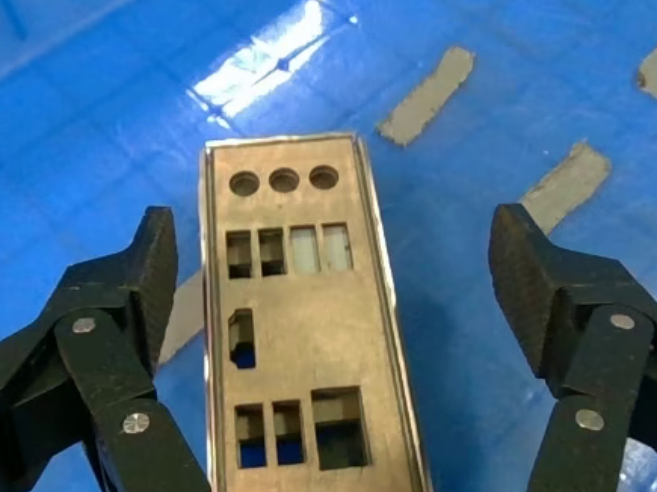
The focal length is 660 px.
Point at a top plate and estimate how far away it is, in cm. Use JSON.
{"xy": [296, 329], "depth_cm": 15.3}
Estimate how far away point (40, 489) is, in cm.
15.2
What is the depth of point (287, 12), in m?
0.228
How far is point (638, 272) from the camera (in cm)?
17.4
